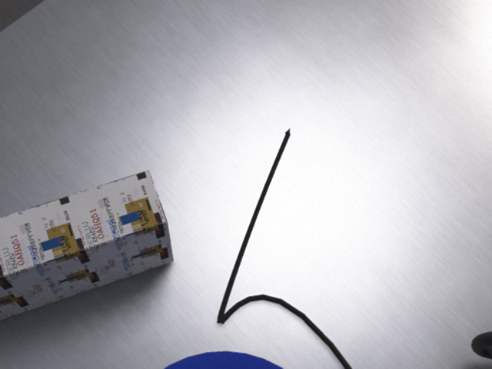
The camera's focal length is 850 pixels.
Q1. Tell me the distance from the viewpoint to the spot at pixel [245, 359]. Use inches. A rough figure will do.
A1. about 24 inches

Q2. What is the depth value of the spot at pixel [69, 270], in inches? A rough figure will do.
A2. about 23 inches

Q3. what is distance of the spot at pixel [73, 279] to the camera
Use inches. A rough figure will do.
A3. about 24 inches

